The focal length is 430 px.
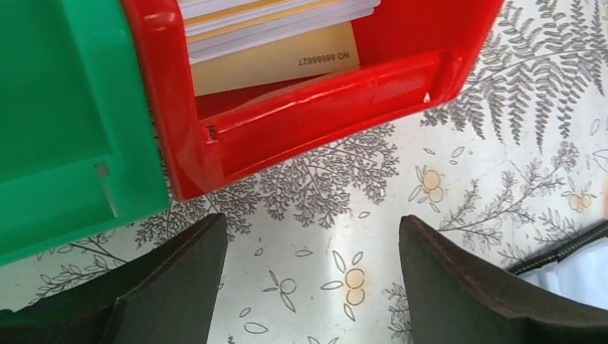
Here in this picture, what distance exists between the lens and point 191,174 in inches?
4.95

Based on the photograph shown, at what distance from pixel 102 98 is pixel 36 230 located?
5.0 cm

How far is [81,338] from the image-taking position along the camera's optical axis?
6.0cm

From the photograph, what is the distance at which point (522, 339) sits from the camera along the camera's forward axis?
6.0 centimetres

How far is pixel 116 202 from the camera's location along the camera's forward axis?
0.404 ft

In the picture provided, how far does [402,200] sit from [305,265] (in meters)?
0.056

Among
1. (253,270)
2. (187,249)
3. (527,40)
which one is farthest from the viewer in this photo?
(527,40)

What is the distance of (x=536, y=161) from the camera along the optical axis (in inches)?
9.34

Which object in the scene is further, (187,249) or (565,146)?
(565,146)

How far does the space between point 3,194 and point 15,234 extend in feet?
0.049

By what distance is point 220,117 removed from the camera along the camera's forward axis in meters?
0.120

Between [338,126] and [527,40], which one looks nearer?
[338,126]

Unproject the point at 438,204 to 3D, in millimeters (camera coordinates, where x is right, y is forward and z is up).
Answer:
(67, 211, -16)

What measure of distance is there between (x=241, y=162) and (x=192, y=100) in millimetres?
34

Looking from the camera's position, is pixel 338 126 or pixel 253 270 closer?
pixel 338 126

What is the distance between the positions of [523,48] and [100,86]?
225 millimetres

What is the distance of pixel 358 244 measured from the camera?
0.194 meters

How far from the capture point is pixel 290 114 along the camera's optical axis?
13.1 cm

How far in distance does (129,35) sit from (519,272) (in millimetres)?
221

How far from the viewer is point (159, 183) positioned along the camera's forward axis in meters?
0.123

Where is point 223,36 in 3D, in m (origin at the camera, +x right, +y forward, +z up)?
(-0.030, 0.160, 0.050)

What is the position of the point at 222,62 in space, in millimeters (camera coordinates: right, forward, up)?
(-31, 166, 42)

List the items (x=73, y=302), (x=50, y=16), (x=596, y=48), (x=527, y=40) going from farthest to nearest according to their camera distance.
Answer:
(x=596, y=48) > (x=527, y=40) > (x=50, y=16) > (x=73, y=302)
